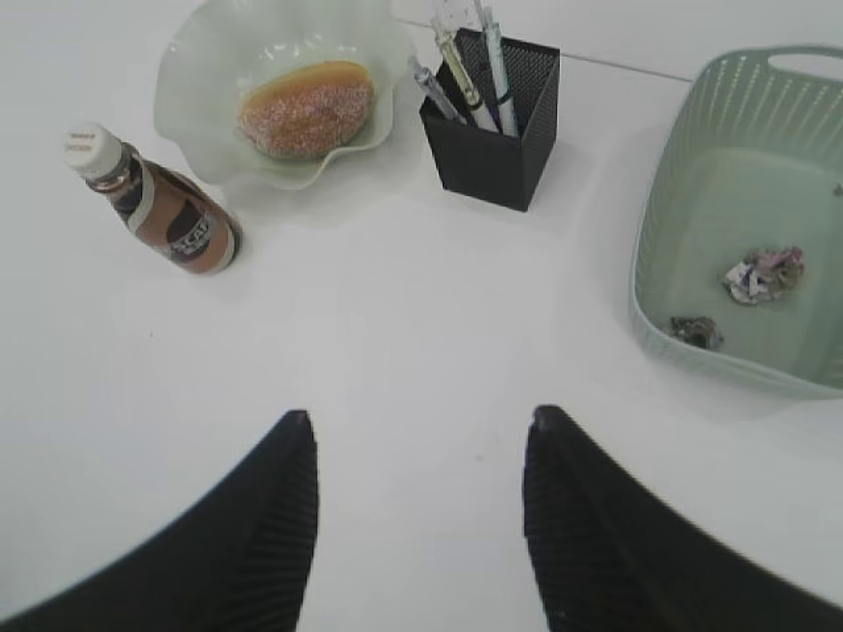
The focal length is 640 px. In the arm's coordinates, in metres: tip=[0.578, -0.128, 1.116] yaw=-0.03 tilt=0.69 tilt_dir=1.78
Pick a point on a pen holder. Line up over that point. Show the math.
Pen holder: pixel (493, 167)
Where the gripper would land: (506, 441)
Error right in the picture: about 0.002 m
Error up in the picture: about 0.186 m
Picture right, in the arm's axes = (cos(yaw), sin(yaw)) = (cos(-0.03), sin(-0.03)) = (1.000, -0.030)
Picture up, in the arm's axes = (-sin(yaw), cos(yaw)) = (0.030, 1.000)
Move = error right * picture right + error up * picture up = 0.002 * (1.000, -0.030) + 0.186 * (0.030, 1.000) = (0.008, 0.186) m
New position = tip + move = (0.578, -0.128) + (0.008, 0.186) = (0.586, 0.058) m
Distance to move = sqrt(0.008^2 + 0.186^2) = 0.186 m
Lined up to begin with (within 0.02 m)? 0.186 >= 0.02, so no
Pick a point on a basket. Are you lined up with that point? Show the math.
Basket: pixel (747, 181)
Where the gripper would land: (506, 441)
Error right in the picture: about 0.183 m
Error up in the picture: about 0.184 m
Picture right, in the arm's axes = (cos(yaw), sin(yaw)) = (cos(-0.03), sin(-0.03)) = (1.000, -0.030)
Picture up, in the arm's axes = (-sin(yaw), cos(yaw)) = (0.030, 1.000)
Move = error right * picture right + error up * picture up = 0.183 * (1.000, -0.030) + 0.184 * (0.030, 1.000) = (0.189, 0.179) m
New position = tip + move = (0.578, -0.128) + (0.189, 0.179) = (0.767, 0.051) m
Distance to move = sqrt(0.189^2 + 0.179^2) = 0.260 m
Lined up (within 0.02 m)? 0.260 >= 0.02, so no
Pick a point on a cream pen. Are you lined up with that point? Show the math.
Cream pen: pixel (445, 42)
Where the gripper would land: (506, 441)
Error right in the picture: about -0.022 m
Error up in the picture: about 0.249 m
Picture right, in the arm's axes = (cos(yaw), sin(yaw)) = (cos(-0.03), sin(-0.03)) = (1.000, -0.030)
Picture up, in the arm's axes = (-sin(yaw), cos(yaw)) = (0.030, 1.000)
Move = error right * picture right + error up * picture up = -0.022 * (1.000, -0.030) + 0.249 * (0.030, 1.000) = (-0.015, 0.250) m
New position = tip + move = (0.578, -0.128) + (-0.015, 0.250) = (0.563, 0.122) m
Distance to move = sqrt((-0.015)^2 + 0.250^2) = 0.250 m
Lined up (within 0.02 m)? 0.250 >= 0.02, so no
